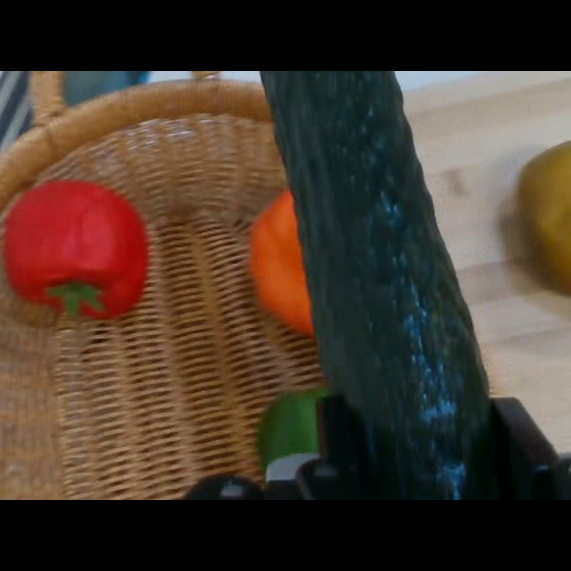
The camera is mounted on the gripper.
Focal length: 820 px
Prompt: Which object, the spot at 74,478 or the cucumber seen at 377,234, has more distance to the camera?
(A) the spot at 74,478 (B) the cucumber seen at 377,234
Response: (A) the spot at 74,478

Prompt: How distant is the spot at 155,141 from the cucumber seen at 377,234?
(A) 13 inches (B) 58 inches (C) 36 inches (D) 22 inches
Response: (A) 13 inches

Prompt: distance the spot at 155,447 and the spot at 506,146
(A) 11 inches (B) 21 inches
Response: (A) 11 inches

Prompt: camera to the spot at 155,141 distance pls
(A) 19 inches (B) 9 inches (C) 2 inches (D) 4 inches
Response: (A) 19 inches

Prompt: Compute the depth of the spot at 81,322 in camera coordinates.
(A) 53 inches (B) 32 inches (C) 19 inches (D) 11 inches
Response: (C) 19 inches

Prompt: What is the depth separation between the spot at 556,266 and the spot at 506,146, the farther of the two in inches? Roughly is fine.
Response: 3 inches

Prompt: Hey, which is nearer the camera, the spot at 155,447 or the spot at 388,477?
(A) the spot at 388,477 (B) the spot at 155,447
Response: (A) the spot at 388,477

